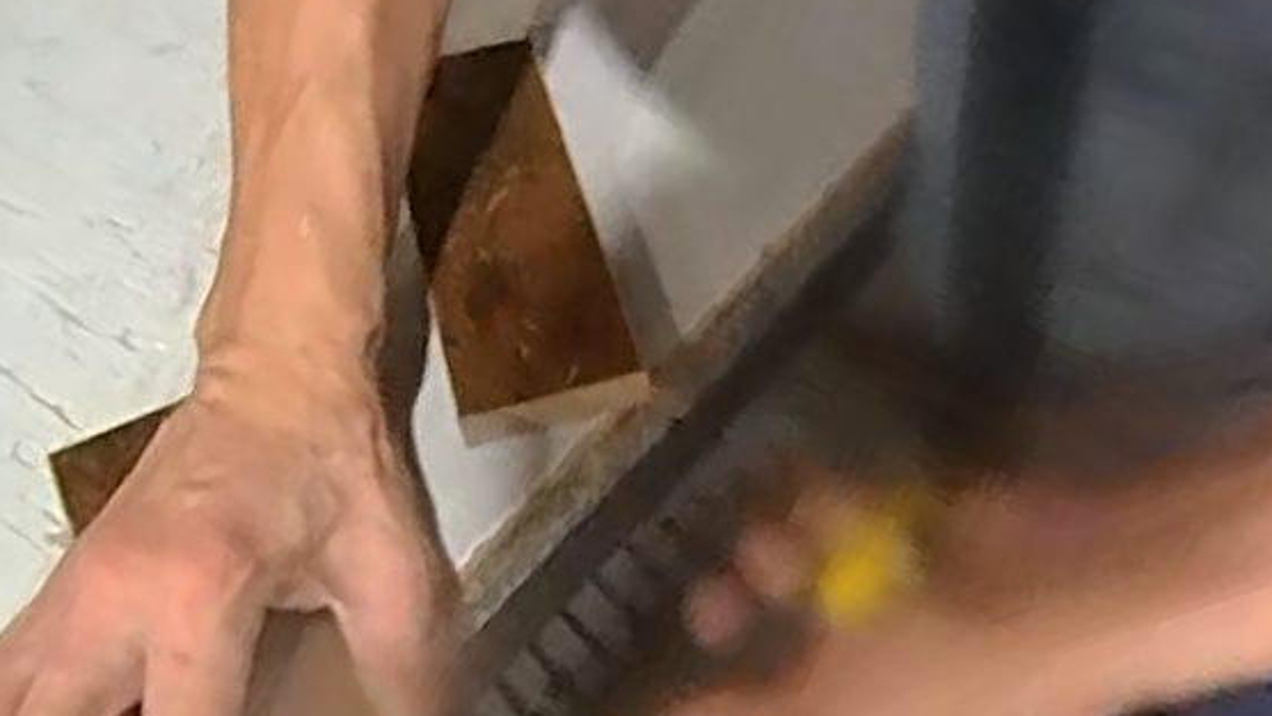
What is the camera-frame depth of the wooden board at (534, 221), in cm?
44.7
